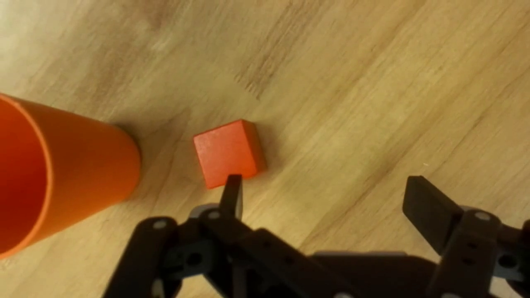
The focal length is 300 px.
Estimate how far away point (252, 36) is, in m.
0.195
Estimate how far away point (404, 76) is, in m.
0.178
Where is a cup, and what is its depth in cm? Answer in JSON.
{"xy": [71, 155], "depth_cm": 14.0}
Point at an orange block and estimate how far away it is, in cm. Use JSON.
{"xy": [227, 145], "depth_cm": 16.8}
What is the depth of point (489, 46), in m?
0.170
